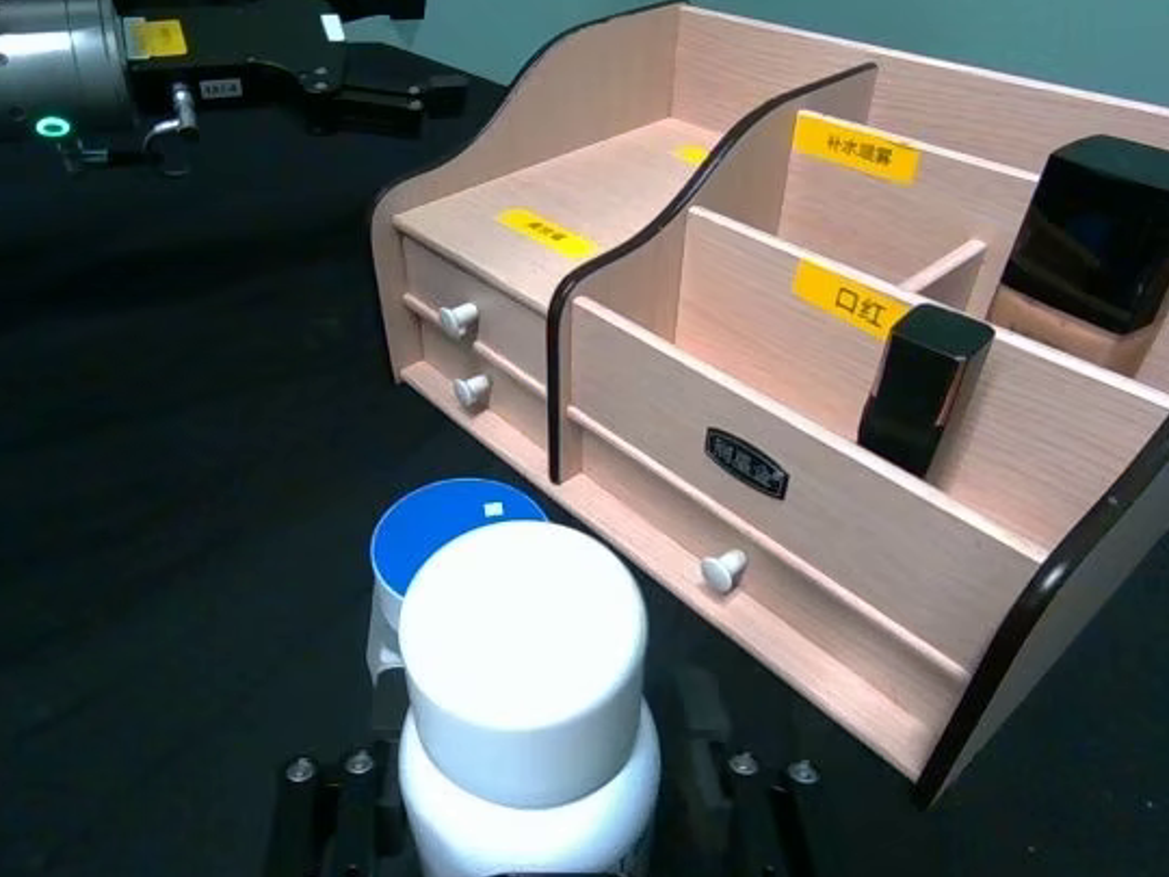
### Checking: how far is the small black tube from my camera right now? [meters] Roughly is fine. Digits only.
0.21

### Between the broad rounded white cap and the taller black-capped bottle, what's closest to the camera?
broad rounded white cap

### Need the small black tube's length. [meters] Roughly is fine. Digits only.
0.04

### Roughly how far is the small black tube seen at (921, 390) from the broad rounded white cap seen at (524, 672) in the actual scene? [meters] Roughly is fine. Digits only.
0.15

